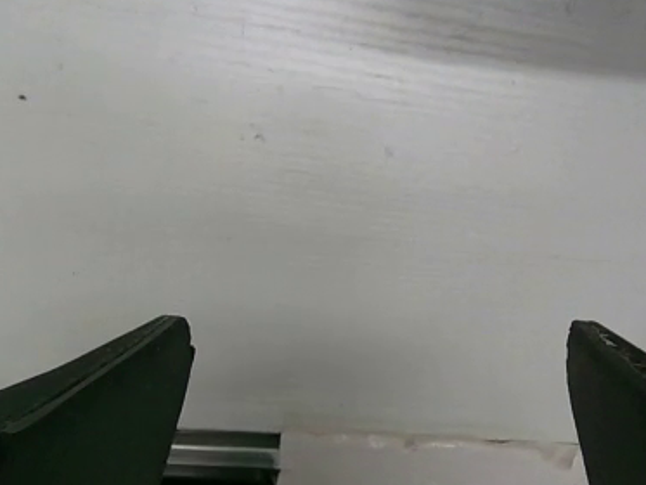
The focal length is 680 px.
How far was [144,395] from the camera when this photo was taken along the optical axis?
0.130 metres

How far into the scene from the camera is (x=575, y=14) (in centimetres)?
28.2

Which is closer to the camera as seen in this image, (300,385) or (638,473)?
(638,473)

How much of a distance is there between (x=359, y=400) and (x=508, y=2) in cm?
18.8

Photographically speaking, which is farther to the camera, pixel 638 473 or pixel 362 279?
pixel 362 279

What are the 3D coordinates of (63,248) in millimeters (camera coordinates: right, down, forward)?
(-108, 3, 297)

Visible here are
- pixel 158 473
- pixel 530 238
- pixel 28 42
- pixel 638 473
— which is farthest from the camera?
pixel 530 238

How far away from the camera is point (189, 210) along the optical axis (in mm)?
295

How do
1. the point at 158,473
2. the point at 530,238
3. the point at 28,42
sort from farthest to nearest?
1. the point at 530,238
2. the point at 28,42
3. the point at 158,473

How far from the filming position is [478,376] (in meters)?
0.314

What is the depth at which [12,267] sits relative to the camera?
0.298m

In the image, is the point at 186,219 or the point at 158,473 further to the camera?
the point at 186,219

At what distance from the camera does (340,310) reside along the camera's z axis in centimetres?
30.5

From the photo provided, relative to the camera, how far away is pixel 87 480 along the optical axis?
0.108 meters

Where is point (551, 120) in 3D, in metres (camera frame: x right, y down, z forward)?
(0.100, -0.054, 0.290)

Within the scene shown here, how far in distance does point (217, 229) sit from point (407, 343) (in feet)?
0.325

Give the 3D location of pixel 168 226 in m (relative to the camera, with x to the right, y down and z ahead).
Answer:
(-0.064, -0.007, 0.296)

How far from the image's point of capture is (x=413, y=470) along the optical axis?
31.9 centimetres

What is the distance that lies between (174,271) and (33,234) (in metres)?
0.058

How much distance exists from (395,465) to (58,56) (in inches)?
9.01

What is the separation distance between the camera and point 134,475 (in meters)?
0.125

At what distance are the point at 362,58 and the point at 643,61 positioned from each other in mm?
124

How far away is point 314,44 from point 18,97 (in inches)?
4.70
